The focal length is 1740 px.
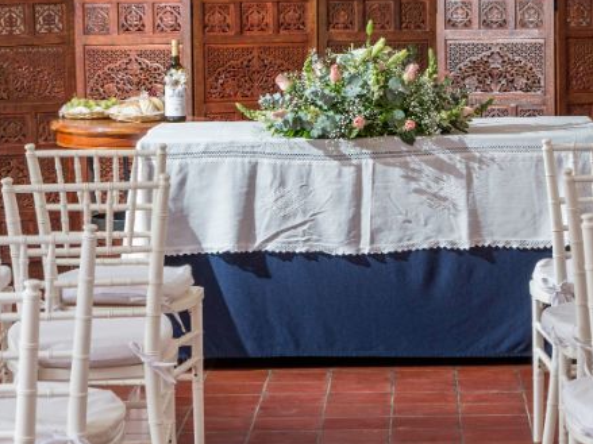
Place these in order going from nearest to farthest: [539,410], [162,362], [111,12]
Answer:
[162,362]
[539,410]
[111,12]

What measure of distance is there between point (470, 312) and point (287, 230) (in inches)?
29.1

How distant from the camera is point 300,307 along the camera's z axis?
626 cm

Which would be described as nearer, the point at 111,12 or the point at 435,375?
the point at 435,375

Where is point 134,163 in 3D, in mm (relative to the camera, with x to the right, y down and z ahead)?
(-499, -181, 5444)

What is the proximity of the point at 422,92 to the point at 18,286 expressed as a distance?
2.51m

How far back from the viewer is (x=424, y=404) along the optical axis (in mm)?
5838

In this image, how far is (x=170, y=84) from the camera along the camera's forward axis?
764cm

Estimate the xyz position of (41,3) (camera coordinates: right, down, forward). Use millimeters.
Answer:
(-1307, -1127, 9057)

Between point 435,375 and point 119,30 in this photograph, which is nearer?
point 435,375

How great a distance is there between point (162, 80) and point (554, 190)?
4615mm

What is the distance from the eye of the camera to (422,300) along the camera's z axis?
624 cm

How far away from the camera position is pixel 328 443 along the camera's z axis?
540cm

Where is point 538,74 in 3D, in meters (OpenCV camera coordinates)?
(1.25, -0.76, 8.92)

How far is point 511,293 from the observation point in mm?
6221

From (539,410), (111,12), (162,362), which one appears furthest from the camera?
(111,12)

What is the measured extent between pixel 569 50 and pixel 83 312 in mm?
6054

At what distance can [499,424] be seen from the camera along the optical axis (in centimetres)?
555

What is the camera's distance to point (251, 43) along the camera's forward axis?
9.00 m

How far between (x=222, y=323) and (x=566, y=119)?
1.51 m

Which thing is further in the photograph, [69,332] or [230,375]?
[230,375]

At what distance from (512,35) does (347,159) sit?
308cm

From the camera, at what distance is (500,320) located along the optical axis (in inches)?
246
